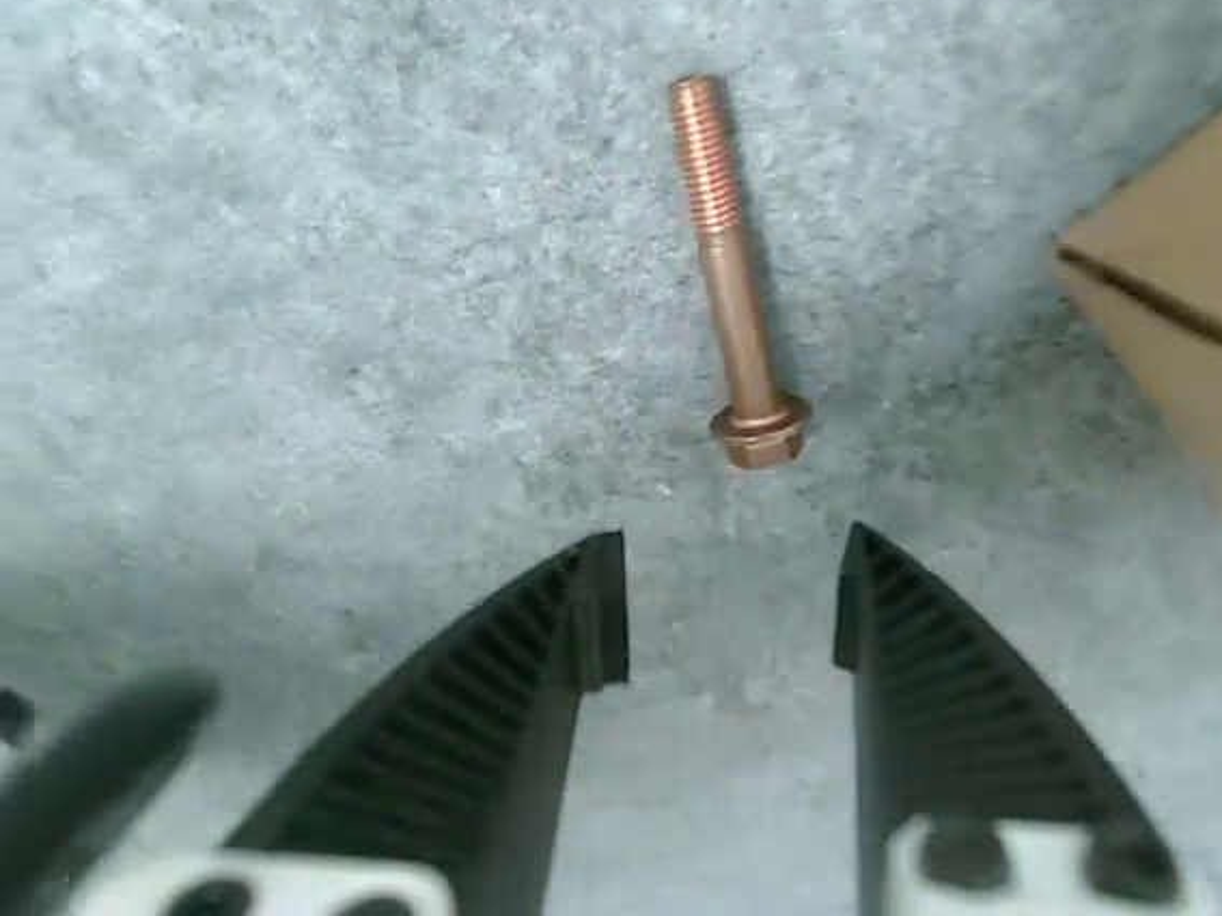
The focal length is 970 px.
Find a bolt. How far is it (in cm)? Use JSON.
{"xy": [733, 289], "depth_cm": 18.8}
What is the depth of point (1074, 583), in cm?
23.1
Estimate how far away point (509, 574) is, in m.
0.213
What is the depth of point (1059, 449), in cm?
21.6
